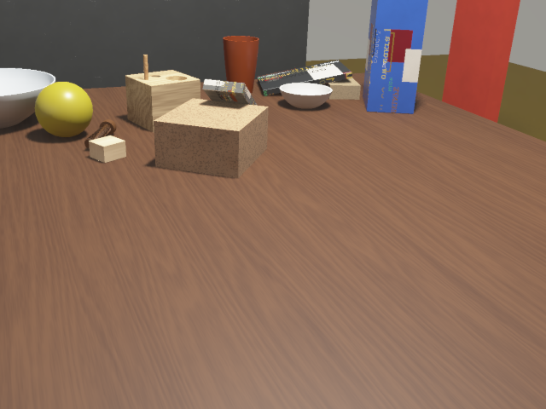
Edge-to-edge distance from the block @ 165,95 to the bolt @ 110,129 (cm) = 4.1
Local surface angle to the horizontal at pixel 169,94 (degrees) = 90
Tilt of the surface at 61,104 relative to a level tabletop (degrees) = 64
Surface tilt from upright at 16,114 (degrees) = 47
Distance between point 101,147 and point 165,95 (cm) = 14.0
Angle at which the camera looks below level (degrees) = 24
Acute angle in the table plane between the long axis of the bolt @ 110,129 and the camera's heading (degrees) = 4
